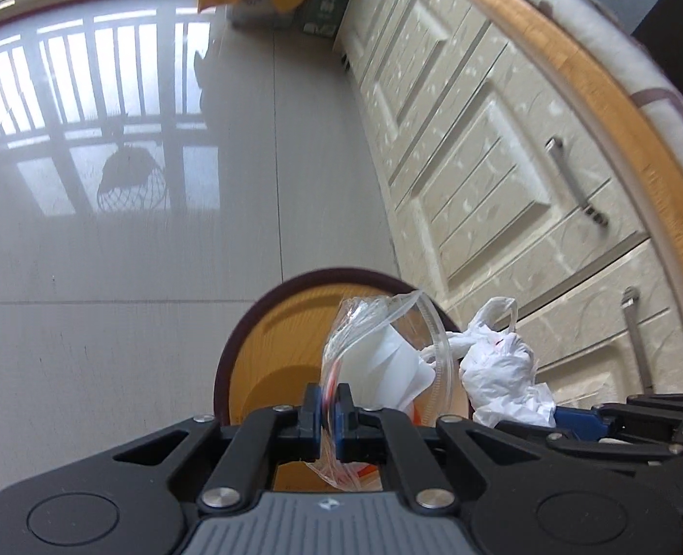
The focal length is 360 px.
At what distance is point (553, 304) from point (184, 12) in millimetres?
1502

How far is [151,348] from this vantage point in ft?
1.641

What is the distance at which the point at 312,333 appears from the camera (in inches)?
16.75

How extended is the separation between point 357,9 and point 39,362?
1.141 meters

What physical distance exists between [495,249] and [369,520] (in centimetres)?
41.1

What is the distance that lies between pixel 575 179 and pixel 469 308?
224 mm

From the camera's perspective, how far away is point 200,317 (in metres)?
0.549

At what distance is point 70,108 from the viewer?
679mm

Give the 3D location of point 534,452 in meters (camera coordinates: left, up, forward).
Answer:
(-0.046, -0.040, 0.069)

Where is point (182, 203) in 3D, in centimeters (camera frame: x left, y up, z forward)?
(30.2, 14.7, 63.9)

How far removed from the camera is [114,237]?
1.856ft

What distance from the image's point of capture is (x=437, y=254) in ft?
1.771

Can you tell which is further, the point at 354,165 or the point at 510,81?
the point at 354,165

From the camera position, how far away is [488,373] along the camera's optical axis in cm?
19.1

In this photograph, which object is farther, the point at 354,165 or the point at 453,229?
the point at 354,165

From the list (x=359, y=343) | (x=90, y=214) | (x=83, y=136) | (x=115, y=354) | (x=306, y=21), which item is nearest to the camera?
(x=359, y=343)

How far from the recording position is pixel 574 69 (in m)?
0.241

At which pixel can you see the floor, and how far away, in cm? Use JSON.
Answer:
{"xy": [85, 269], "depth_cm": 52.2}
